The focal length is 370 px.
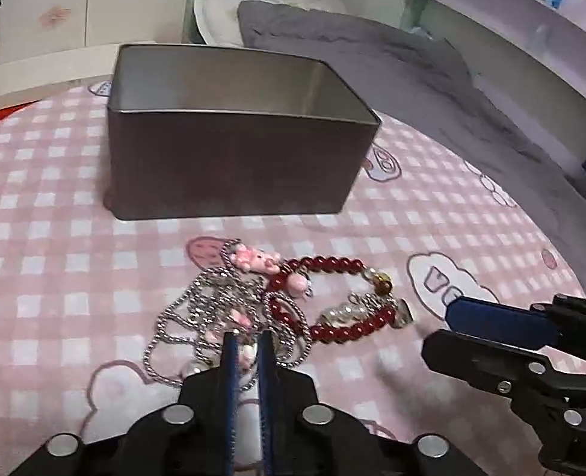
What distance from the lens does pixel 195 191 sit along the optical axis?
0.19m

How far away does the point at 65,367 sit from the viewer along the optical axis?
0.406 feet

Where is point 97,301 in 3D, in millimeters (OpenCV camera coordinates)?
(-87, 28, 149)

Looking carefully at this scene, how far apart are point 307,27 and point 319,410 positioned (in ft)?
4.20

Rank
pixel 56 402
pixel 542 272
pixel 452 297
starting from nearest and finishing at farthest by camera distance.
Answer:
pixel 56 402
pixel 452 297
pixel 542 272

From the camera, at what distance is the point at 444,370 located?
13.3cm

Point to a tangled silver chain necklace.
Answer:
(197, 306)

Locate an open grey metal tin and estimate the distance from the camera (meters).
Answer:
(232, 166), 0.183 meters

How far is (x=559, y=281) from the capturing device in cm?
27.2

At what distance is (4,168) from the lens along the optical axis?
183 mm

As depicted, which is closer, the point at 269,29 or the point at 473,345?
the point at 473,345

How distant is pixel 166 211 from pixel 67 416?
0.12 meters

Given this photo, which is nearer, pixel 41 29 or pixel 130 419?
pixel 130 419

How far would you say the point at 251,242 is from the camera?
200 mm

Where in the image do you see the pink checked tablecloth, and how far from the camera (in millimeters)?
[14, 300], 134 millimeters

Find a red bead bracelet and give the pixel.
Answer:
(352, 331)

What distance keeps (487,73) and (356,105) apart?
167.3cm

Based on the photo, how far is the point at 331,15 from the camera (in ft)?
3.85

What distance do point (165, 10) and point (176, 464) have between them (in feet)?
4.74

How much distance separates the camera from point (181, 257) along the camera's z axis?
0.18 meters

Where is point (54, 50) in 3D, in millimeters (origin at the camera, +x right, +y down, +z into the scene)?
(-810, -674, 986)
